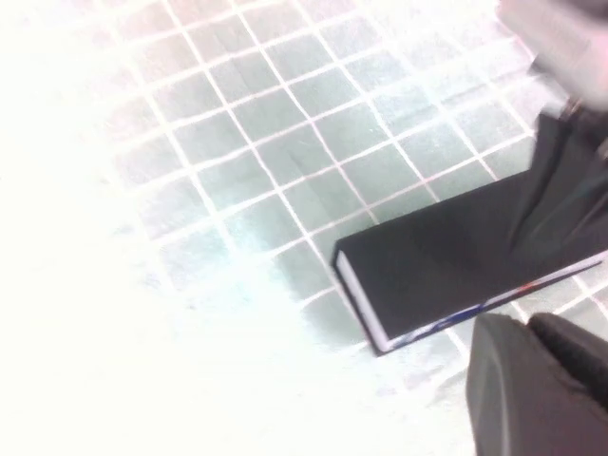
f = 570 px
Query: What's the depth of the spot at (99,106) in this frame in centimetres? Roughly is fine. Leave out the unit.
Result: 42
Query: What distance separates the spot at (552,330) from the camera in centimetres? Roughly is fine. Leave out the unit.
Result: 10
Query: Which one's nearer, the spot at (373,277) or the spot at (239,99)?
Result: spot at (373,277)
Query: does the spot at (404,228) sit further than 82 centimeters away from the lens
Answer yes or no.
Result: No
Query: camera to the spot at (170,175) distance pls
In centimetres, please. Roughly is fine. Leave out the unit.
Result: 40
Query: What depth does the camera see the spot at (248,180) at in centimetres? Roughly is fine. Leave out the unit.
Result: 40
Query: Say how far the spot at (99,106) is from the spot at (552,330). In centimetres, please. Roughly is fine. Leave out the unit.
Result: 39
